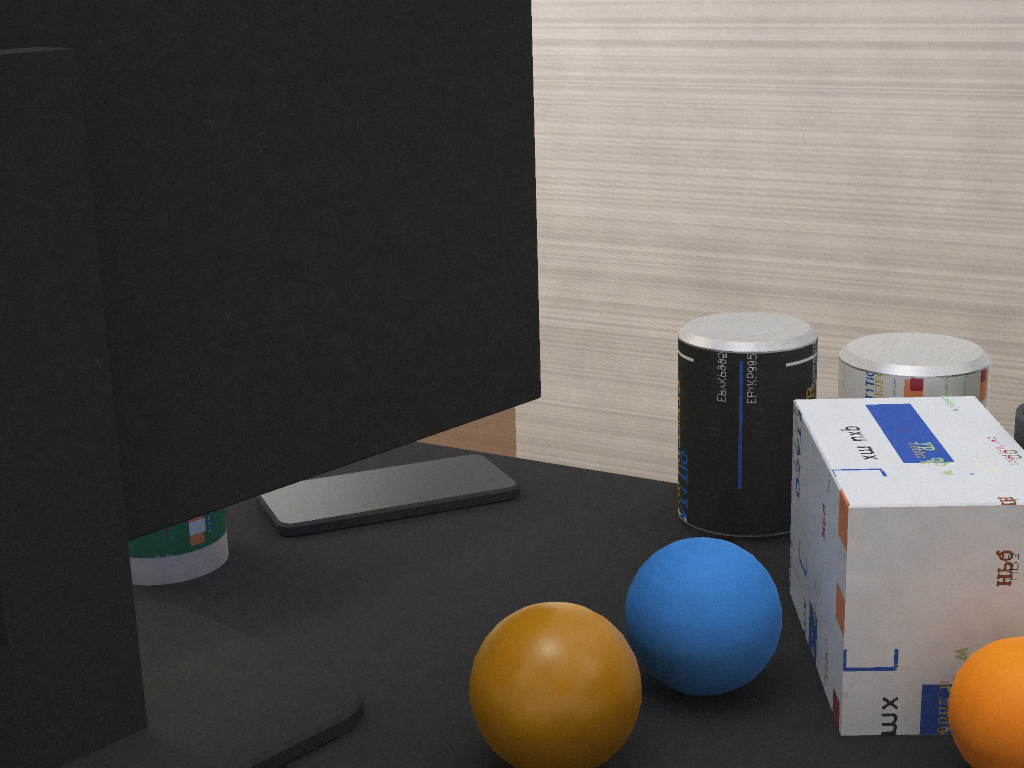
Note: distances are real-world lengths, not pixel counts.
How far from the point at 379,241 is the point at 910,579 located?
0.28 meters

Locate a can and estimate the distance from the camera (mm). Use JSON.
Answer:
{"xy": [740, 421], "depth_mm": 802}

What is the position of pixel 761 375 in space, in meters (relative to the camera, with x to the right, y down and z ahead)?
(0.129, -0.004, 0.794)

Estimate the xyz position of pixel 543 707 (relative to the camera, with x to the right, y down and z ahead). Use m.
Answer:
(0.012, 0.118, 0.564)

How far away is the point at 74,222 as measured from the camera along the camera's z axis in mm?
561

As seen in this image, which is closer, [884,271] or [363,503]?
[363,503]

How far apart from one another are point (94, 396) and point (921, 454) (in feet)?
1.11

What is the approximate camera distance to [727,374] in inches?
31.38

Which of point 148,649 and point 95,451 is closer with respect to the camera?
point 95,451

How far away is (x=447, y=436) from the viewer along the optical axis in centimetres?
348.6

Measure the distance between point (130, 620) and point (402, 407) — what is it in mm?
183

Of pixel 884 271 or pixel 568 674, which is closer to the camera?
pixel 568 674

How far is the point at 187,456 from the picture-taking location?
650mm

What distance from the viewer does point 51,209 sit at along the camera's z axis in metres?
0.55

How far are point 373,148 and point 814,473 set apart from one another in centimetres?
24.5

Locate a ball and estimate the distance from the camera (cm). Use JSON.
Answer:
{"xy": [555, 687], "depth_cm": 56.4}

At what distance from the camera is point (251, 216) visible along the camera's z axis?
0.65 metres

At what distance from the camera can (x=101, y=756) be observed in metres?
0.60

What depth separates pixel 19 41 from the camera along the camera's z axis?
22.13 inches
